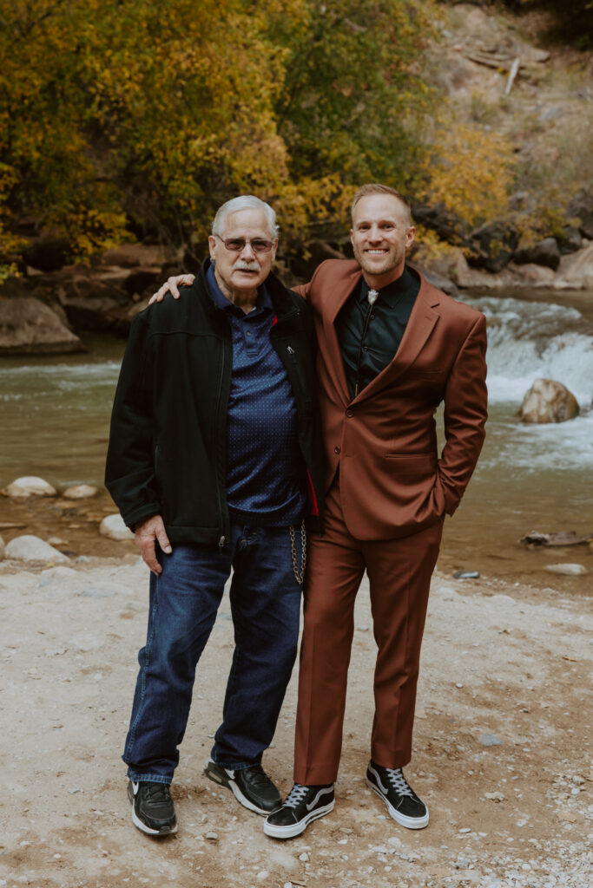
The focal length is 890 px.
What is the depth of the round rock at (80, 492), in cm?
839.1
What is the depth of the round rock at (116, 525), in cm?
713.3
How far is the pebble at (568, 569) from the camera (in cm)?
661.7
